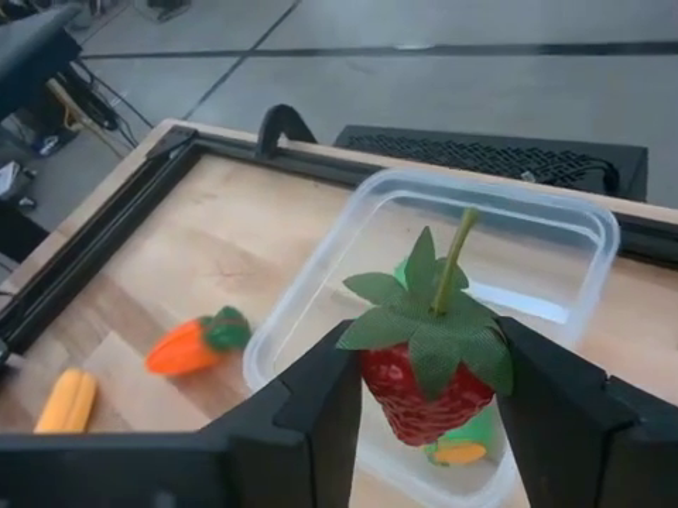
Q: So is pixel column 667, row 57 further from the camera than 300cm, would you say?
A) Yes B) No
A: B)
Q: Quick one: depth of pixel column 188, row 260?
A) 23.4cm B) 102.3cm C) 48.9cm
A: C)
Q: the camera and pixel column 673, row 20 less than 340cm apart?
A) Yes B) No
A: A)
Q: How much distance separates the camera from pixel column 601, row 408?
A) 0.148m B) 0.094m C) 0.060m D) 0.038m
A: C)
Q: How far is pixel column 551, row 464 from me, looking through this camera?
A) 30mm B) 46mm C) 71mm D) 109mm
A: C)
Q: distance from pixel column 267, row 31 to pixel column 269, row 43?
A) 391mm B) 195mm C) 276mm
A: B)
